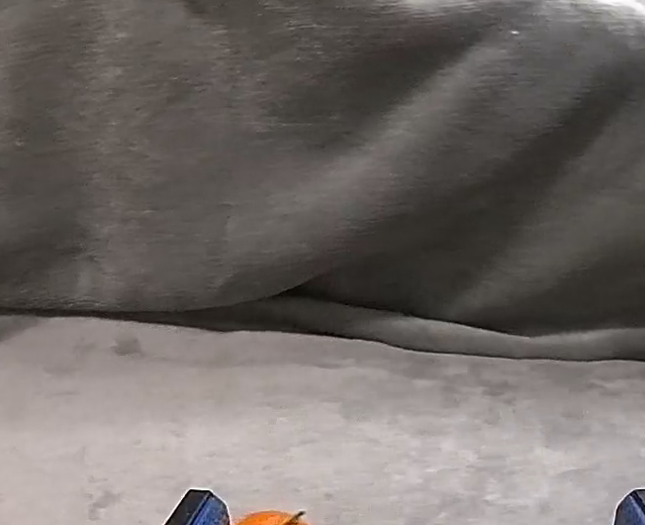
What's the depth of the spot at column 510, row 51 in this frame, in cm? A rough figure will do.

25

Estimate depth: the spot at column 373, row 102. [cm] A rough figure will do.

26

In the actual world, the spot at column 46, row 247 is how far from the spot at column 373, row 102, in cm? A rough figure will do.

17

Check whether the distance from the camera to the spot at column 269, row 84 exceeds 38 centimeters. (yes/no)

No.

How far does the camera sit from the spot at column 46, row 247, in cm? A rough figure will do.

28

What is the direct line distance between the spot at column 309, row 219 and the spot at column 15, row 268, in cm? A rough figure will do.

15

